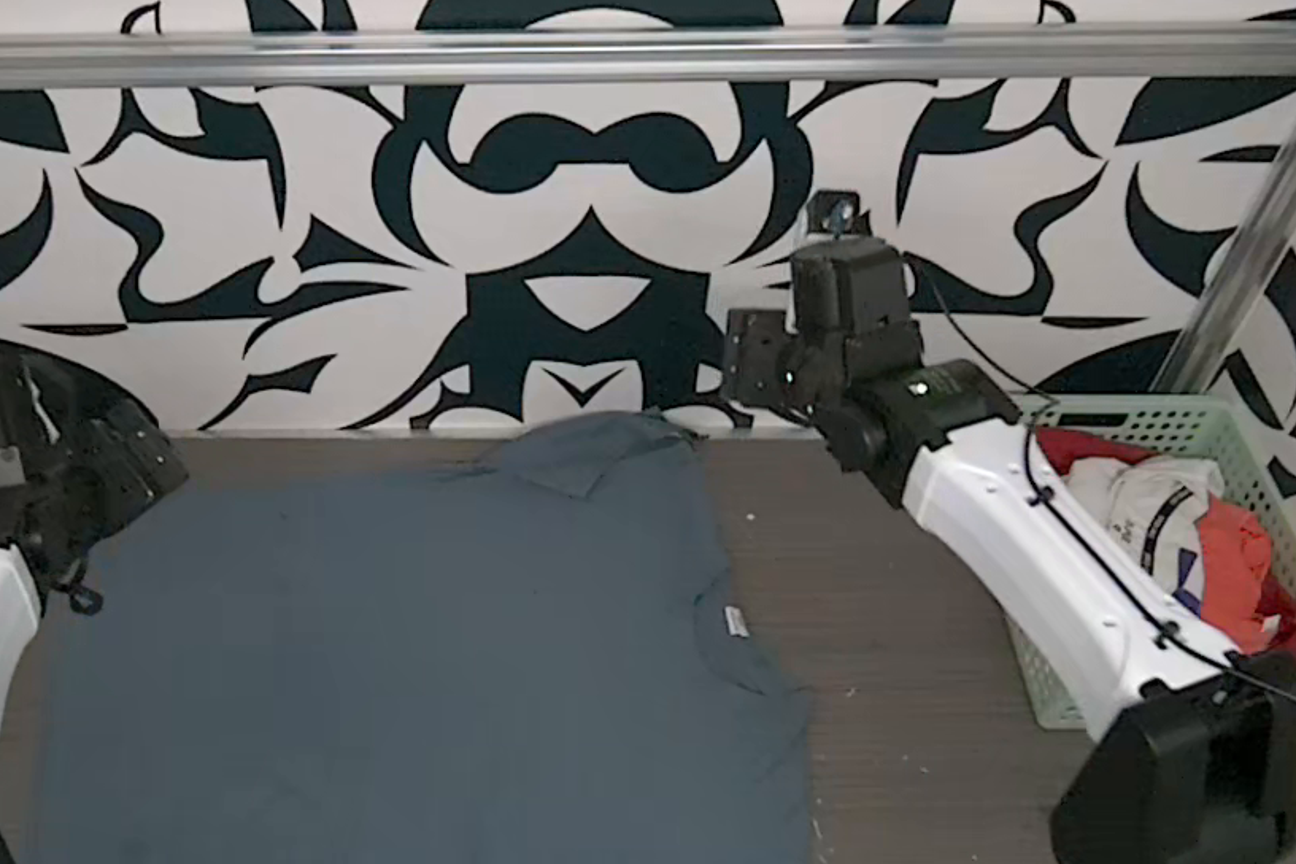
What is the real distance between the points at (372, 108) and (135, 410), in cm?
36.2
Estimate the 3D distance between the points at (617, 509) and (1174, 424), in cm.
55.2
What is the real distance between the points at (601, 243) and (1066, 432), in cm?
49.4
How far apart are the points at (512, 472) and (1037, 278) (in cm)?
53.5
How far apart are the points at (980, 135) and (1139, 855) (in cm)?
70.6
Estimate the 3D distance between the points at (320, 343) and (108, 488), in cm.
42.6
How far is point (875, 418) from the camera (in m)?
0.669
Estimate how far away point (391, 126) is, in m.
1.025
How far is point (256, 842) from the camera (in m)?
0.945
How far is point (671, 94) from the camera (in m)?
1.002
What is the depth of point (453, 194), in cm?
107.2
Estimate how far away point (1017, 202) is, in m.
1.081
